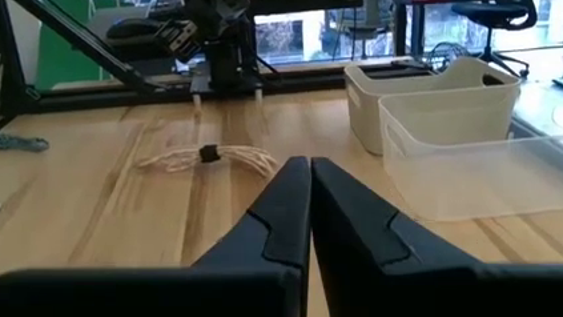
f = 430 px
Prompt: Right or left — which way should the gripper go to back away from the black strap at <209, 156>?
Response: Right.

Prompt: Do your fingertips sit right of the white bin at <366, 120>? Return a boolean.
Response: False

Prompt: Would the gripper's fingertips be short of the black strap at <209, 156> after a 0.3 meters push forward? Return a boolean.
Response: True

